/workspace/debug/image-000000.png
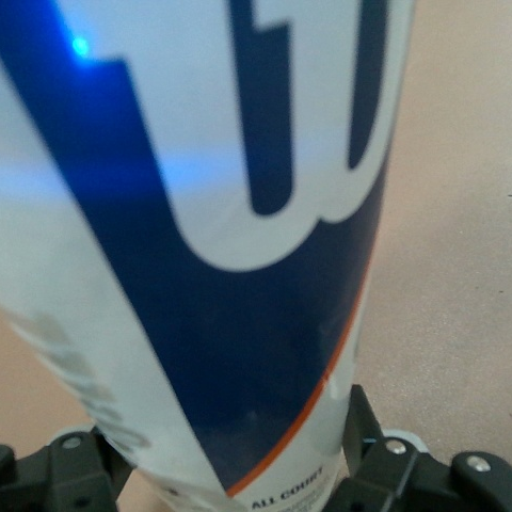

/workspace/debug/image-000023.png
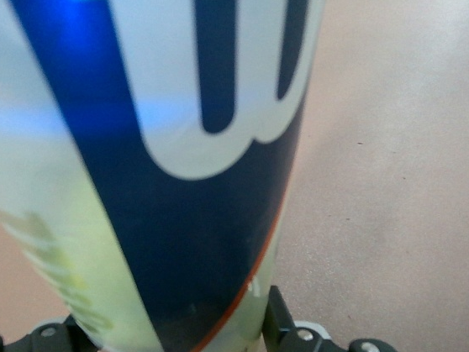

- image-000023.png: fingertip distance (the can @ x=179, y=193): 123 mm
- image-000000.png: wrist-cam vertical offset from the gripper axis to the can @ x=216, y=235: Up by 75 mm
